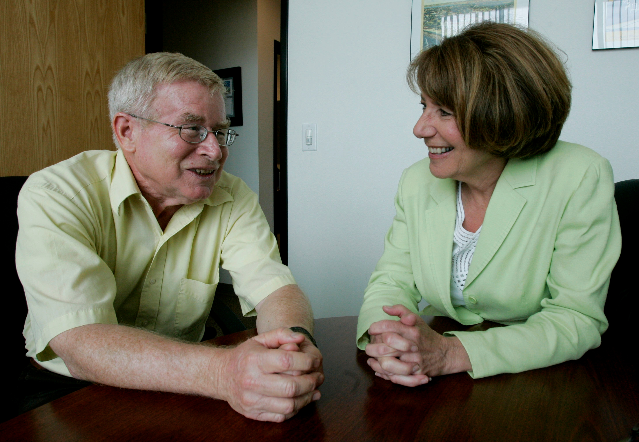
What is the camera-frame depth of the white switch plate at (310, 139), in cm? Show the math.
Opposite edges: (309, 123), (309, 151)
Actual size parallel to the image plane: about 15.9 cm
Size in pixels = 151 - 123 = 28 px
Focal length: about 410 px
Depth = focal length * actual size / size in pixels = 410 * 15.9 / 28 = 232.8 cm
